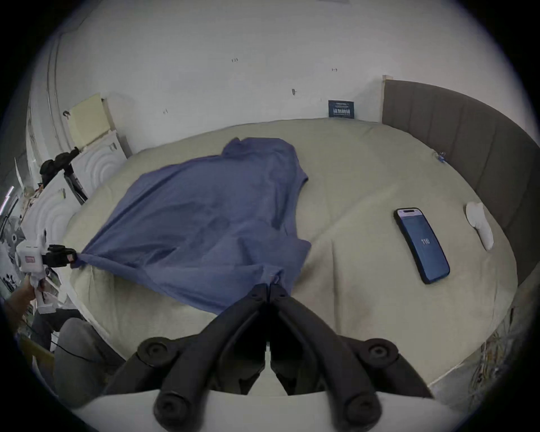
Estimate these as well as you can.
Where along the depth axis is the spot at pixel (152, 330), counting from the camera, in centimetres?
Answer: Roughly 14.9 cm
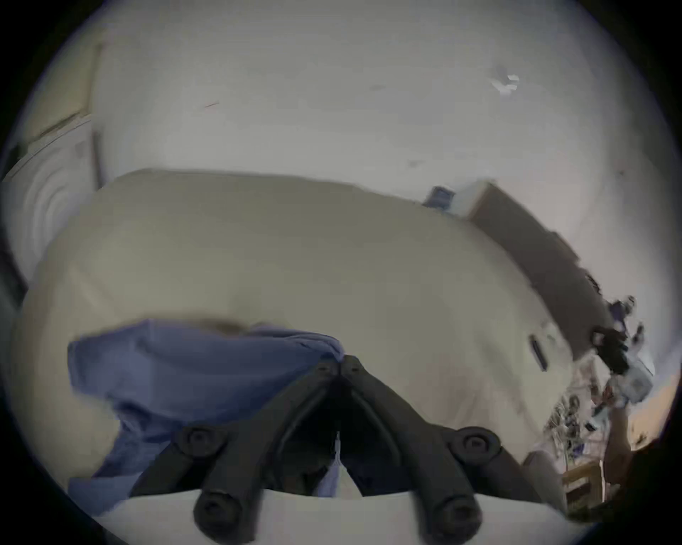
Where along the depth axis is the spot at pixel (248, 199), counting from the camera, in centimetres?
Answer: Roughly 56.6 cm
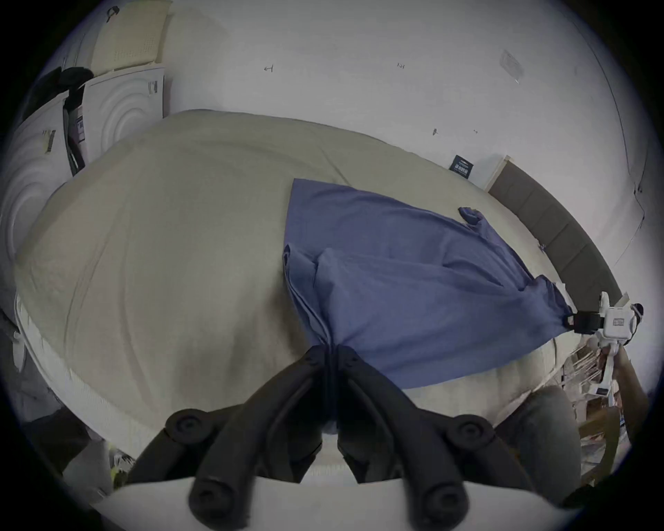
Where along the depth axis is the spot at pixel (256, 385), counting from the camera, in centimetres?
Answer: Roughly 12.7 cm
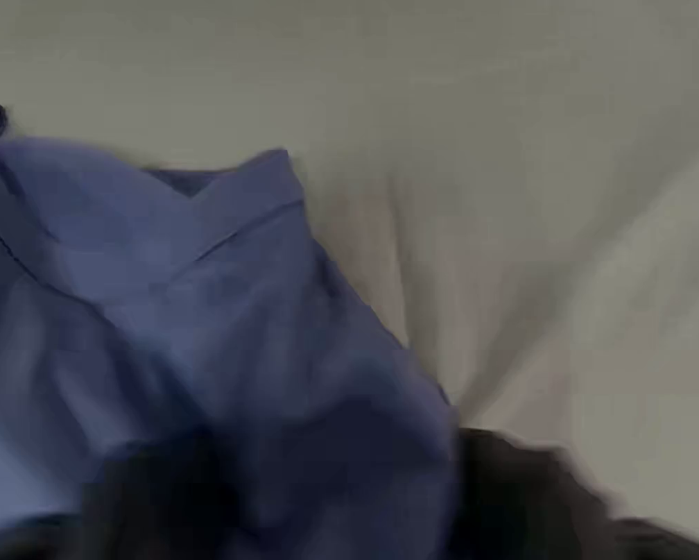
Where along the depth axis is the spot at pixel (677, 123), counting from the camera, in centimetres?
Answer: Roughly 13.0 cm
